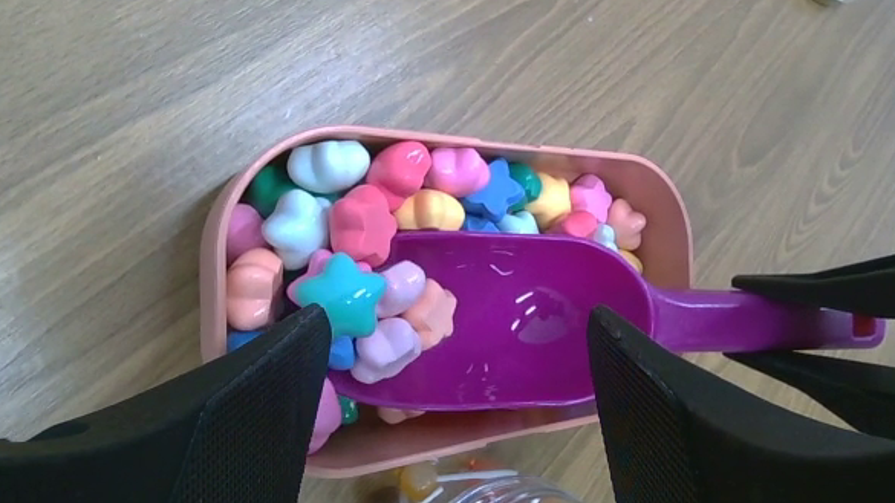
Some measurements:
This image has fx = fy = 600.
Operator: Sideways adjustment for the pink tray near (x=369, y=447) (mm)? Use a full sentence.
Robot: Measured sideways from the fingers, the position of the pink tray is 27 millimeters left.
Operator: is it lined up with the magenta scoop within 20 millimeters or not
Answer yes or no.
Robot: No
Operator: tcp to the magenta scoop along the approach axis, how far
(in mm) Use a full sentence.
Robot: The magenta scoop lies ahead of the gripper tips, along the gripper axis, by 30 millimeters.
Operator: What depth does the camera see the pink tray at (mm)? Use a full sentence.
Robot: The distance from the camera to the pink tray is 183 millimeters.
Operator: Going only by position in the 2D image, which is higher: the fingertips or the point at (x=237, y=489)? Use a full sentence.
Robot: The fingertips are higher in the 2D image.
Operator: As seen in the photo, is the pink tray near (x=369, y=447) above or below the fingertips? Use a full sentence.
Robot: In the photo, the pink tray near (x=369, y=447) is below the fingertips.
